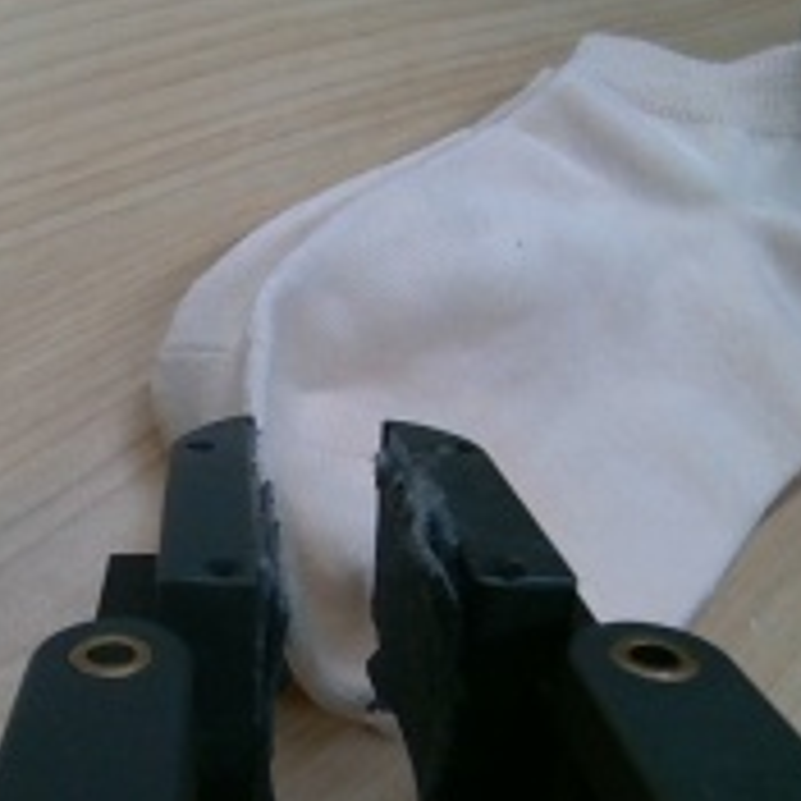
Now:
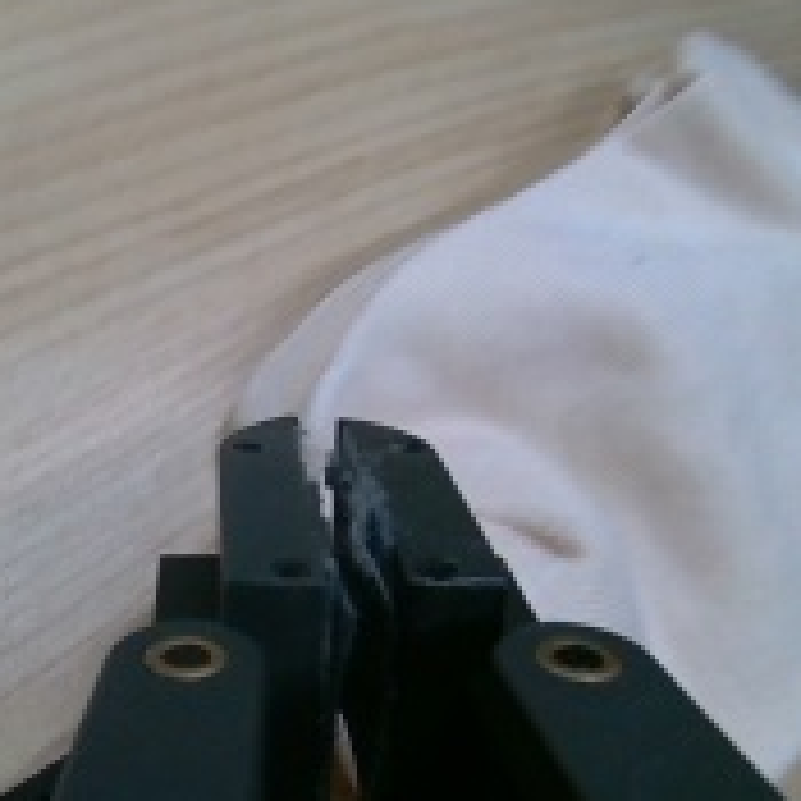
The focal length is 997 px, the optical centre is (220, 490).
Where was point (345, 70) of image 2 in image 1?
[231, 60]
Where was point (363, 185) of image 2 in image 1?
[242, 151]
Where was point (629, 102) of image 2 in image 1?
[504, 77]
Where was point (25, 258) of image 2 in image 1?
out of view
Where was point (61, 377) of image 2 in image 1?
out of view
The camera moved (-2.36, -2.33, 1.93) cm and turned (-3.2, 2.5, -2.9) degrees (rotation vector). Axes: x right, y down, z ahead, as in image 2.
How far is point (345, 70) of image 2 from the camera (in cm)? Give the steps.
Same point in image 1: (231, 60)
Lens distortion: small
With the camera's turn undone = (231, 60) rotated by (3.2, -2.5, 2.9) degrees = (211, -8)
Parallax in x = 211 - 345 = -134 px
Pixels from centre = 211 - 220 = -9 px
Depth = (focal length * move right - pixels from centre * move ahead) / parallax = (997 * (-2.36) - (-9) * 1.93) / (-134) = (-2352.92 - (-17.37)) / (-134) = -2335.55 / (-134) = 17.4 cm
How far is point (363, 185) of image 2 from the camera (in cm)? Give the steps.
Same point in image 1: (242, 151)
Lens distortion: small
With the camera's turn undone = (242, 151) rotated by (3.2, -2.5, 2.9) degrees = (217, 88)
Parallax in x = 217 - 363 = -146 px
Pixels from centre = 217 - 220 = -3 px
Depth = (focal length * move right - pixels from centre * move ahead) / parallax = (997 * (-2.36) - (-3) * 1.93) / (-146) = (-2352.92 - (-5.79)) / (-146) = -2347.13 / (-146) = 16.1 cm
